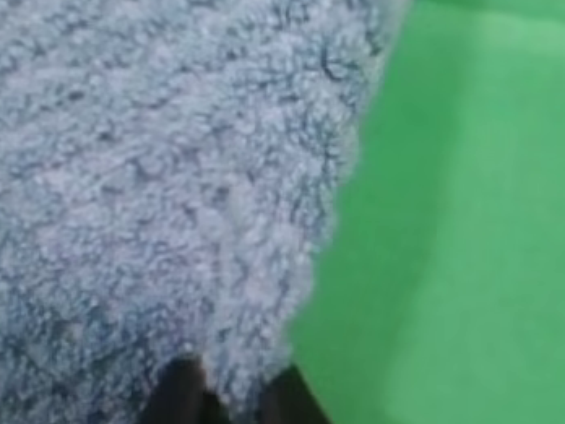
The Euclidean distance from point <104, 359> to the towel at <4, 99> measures 4 cm.
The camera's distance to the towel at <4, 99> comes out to 11 cm.
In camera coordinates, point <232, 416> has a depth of 10 cm.
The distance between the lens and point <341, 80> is 11 cm.
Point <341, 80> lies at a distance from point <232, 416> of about 5 cm.
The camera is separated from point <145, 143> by 11 cm.
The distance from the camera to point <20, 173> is 12 cm.
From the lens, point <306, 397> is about 11 cm away.
